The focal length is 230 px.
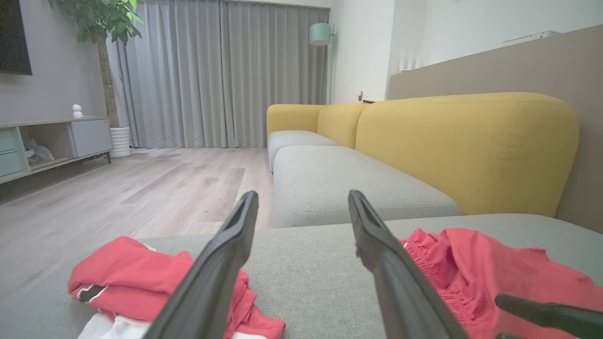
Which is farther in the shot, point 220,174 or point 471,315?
point 220,174

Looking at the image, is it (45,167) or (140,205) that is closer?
(140,205)

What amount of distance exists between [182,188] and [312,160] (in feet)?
3.808

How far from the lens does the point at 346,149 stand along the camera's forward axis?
4.988ft

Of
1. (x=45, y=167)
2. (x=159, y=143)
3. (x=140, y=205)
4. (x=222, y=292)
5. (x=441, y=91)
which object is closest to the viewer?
(x=222, y=292)

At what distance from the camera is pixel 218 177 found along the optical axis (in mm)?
2020

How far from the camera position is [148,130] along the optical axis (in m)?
3.294

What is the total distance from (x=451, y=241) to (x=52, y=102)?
314.6 centimetres

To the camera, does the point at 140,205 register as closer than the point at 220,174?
Yes

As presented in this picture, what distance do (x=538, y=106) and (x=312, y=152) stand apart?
0.924m

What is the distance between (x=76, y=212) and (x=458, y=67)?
2.270 metres

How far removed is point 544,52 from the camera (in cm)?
76.8

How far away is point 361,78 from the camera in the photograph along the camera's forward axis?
2281mm

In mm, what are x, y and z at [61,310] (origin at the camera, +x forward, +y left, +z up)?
(252, 281, -154)

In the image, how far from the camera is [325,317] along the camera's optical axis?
0.799 ft

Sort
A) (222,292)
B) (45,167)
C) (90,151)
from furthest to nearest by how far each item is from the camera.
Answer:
(90,151)
(45,167)
(222,292)

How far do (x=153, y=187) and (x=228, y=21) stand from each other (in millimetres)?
2631

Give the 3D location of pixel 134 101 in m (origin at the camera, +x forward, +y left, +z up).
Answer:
(3.172, 2.361, 1.109)

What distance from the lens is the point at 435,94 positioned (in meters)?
1.329

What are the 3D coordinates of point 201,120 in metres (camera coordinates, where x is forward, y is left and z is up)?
(3.393, 1.476, 0.879)

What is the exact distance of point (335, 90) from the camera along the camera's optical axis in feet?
10.249

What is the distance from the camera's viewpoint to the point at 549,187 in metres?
0.676

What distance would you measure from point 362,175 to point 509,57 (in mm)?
795
